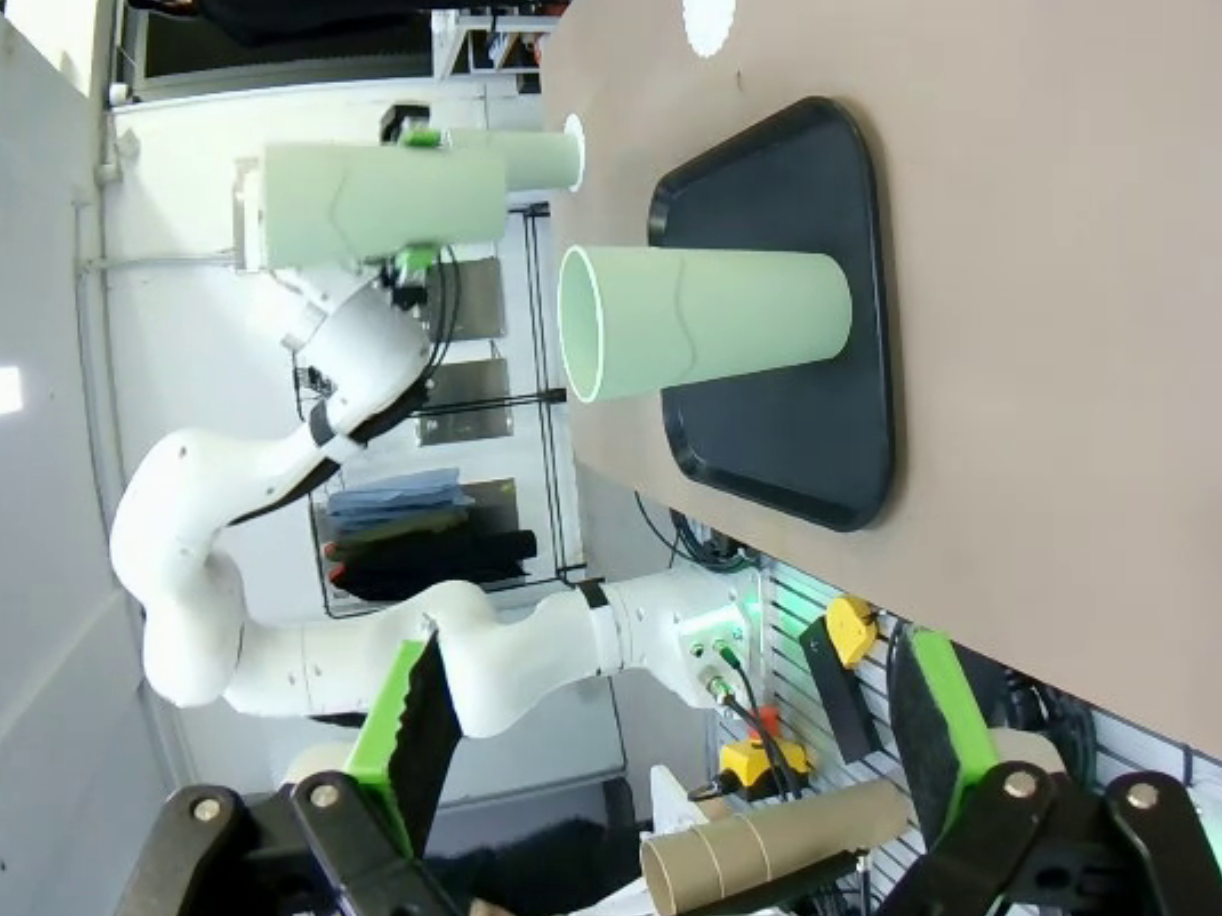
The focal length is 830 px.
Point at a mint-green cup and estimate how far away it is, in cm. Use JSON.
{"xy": [654, 320], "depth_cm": 42.6}
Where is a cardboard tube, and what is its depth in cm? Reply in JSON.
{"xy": [693, 869], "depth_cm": 64.6}
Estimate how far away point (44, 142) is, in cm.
270.5
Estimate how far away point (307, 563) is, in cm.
392.1
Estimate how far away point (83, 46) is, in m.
2.935
